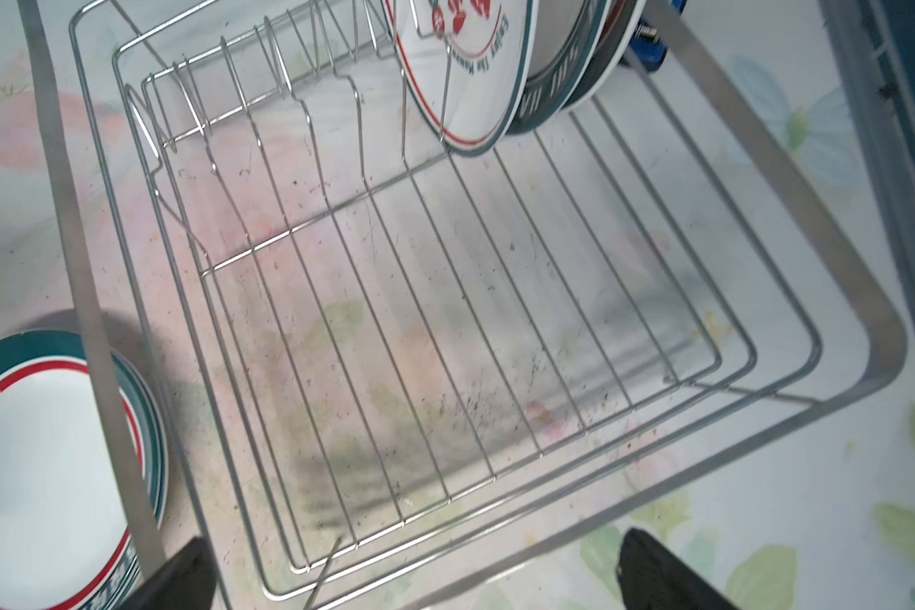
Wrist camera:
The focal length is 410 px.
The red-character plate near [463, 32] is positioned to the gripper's right.
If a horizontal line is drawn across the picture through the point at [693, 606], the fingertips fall above it.
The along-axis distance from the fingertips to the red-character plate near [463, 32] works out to 225 millimetres.
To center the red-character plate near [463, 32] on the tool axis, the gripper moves 34 millimetres to the right and 120 millimetres up.
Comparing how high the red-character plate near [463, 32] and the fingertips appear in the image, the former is higher.
